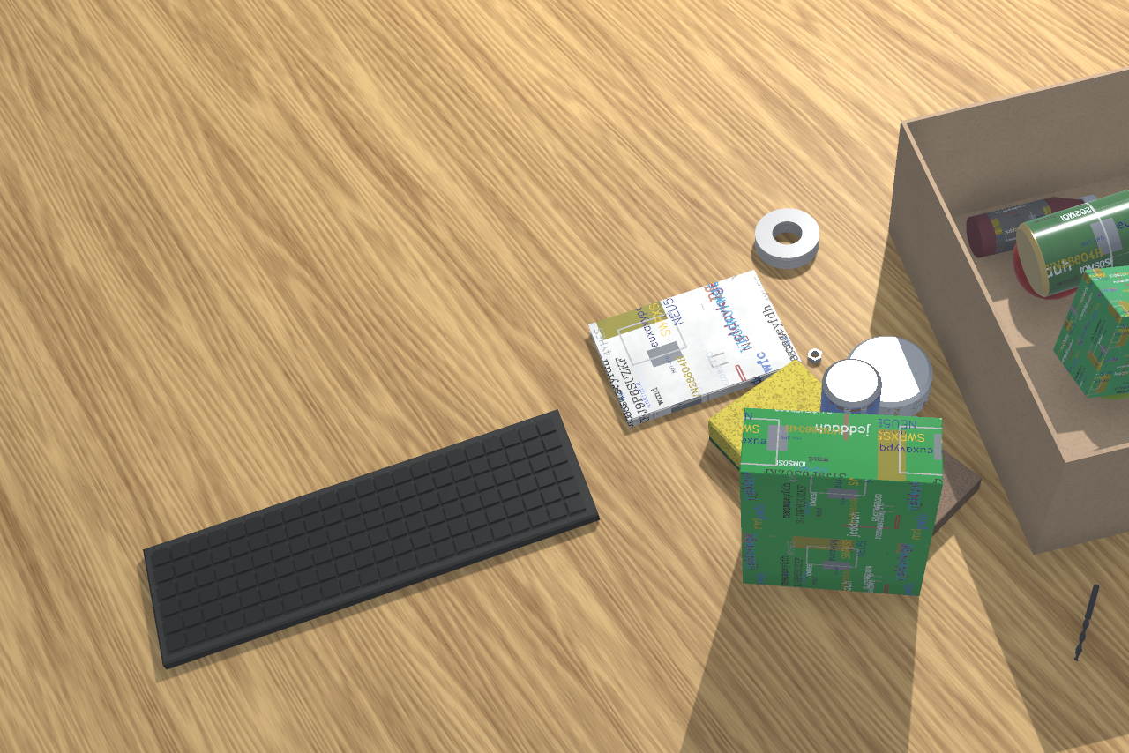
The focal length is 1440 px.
(1) Say which is more distant from the camera: the book located at (692, 347) or the box located at (839, 499).
Solution: The book
(2) Are the camera and the surface at (208, 604) separated by more than 3 feet? (yes/no)
Solution: Yes
(3) What depth does the camera see the surface at (708, 459) at? [feet]
Solution: 4.6 feet
(4) Would you say the surface at (33, 555) is behind the surface at (777, 421), depth-wise, from the camera's view? (yes/no)
Solution: Yes
(5) Camera distance of the surface at (364, 595)? [feet]
Solution: 4.5 feet
